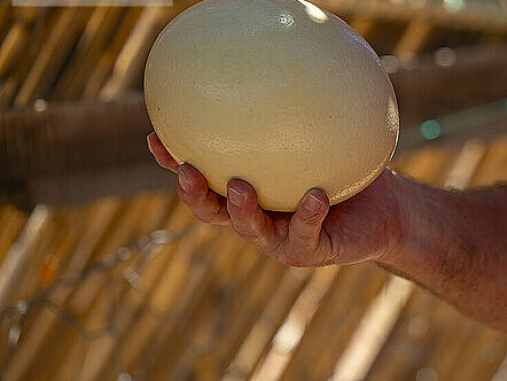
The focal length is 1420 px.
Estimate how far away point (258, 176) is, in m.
0.831
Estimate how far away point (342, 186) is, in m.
0.849
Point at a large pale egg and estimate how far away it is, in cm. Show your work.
Location: (272, 99)
Endpoints: (150, 53), (394, 145)
Apparent size = sqrt((394 - 150)**2 + (145 - 53)**2) = 261 px
True size ~ 15.3 cm
Distance = focal length * true size / apparent size = 1420 * 15.3 / 261 = 83.2 cm
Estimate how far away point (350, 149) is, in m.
0.843
